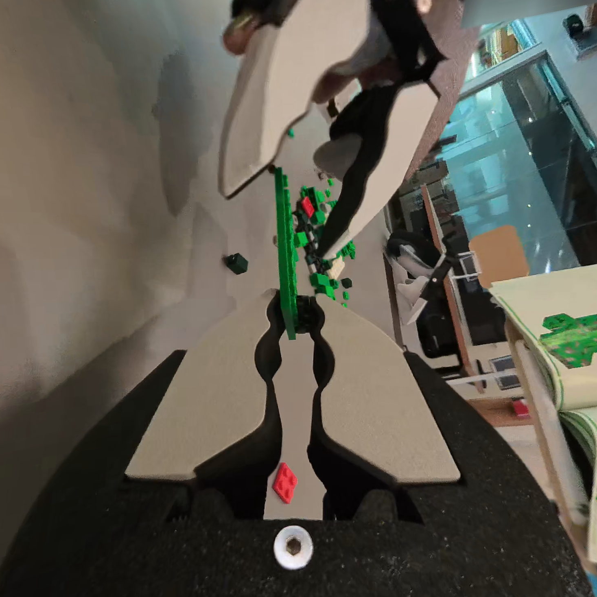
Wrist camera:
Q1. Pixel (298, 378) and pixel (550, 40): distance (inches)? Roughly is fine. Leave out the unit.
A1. 260

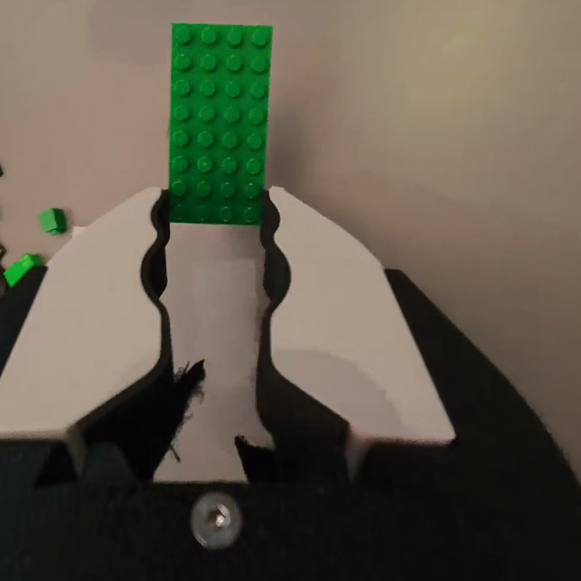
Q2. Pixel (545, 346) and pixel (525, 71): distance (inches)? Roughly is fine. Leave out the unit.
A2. 4

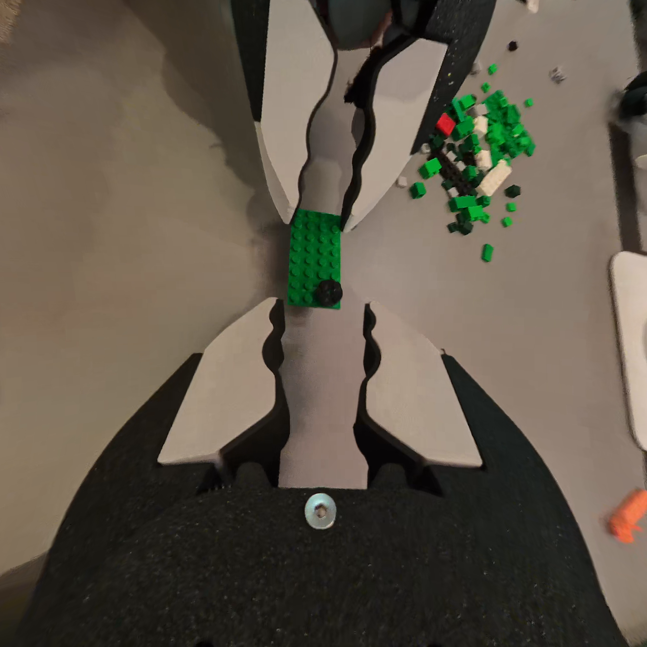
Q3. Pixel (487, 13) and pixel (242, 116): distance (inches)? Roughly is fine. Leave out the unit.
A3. 6

